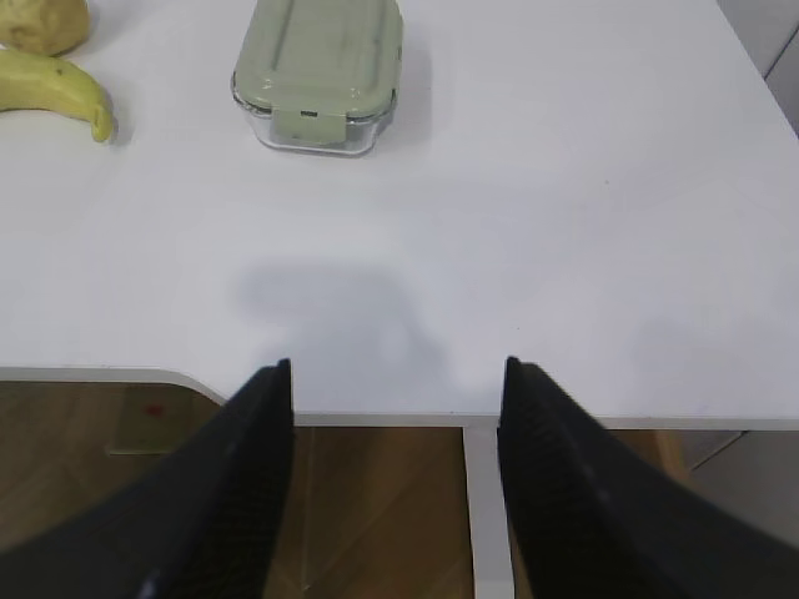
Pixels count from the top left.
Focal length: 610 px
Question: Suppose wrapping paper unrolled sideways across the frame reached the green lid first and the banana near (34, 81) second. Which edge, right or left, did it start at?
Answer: right

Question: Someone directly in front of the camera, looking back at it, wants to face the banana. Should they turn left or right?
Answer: right

